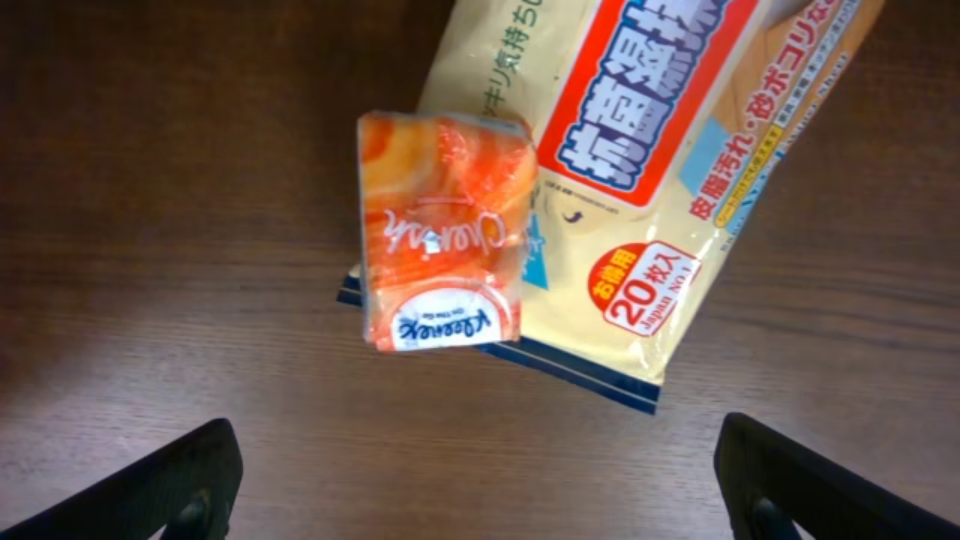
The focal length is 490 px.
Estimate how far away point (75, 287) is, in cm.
20.7
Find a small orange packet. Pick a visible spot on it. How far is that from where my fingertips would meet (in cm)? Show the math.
Where the fingertips would meet: pixel (476, 443), depth ≈ 9.5 cm
Small orange packet: pixel (447, 165), depth ≈ 14.3 cm
Ahead = object depth − fingertip depth = 14.3 − 9.5 = 4.8 cm
Right of the fingertips ≈ -0.9 cm
Down from the fingertips ≈ -6.5 cm
Distance = √(ahead² + right² + down²) = √(4.8² + (-0.9)² + (-6.5)²) = 8.1 cm
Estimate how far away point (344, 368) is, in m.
0.22
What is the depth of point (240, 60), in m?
0.18
